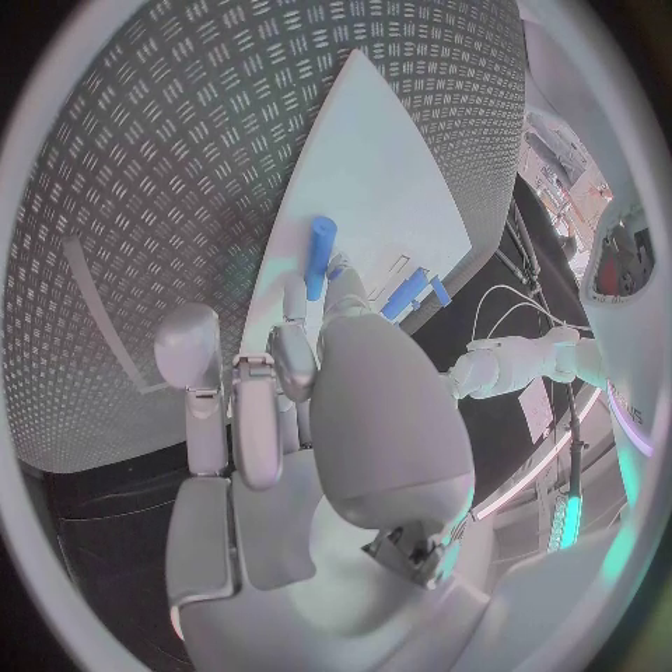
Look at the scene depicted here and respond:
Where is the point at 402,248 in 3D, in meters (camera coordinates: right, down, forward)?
(0.073, -0.070, 0.173)

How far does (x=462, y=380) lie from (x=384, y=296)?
286mm

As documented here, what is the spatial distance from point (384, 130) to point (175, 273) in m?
0.13

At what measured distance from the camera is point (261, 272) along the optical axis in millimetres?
111

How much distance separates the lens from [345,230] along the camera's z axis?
12.0cm

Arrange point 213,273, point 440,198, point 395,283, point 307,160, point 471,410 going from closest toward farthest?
point 307,160
point 213,273
point 440,198
point 395,283
point 471,410

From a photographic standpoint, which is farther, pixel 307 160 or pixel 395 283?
pixel 395 283

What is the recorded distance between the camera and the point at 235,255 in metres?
0.10

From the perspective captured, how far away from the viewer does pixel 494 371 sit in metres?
0.31

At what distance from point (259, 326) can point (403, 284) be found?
0.489 ft

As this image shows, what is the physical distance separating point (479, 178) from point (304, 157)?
8.08 inches

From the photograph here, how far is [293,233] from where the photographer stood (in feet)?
0.33

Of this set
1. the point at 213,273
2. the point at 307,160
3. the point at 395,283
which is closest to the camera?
the point at 307,160

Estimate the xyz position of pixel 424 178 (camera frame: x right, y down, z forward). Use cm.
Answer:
(7.2, -9.5, 11.3)

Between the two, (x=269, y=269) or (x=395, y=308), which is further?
(x=395, y=308)

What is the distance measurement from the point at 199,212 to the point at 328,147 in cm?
6.4

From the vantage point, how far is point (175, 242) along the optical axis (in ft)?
0.23

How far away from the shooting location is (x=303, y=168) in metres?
0.07

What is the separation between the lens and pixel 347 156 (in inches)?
3.12

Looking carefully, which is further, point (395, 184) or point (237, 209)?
point (395, 184)

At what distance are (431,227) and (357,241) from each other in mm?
101

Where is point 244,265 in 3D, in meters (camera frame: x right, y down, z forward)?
(-0.051, -0.034, 0.103)

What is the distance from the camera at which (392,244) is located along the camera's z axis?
0.16 metres
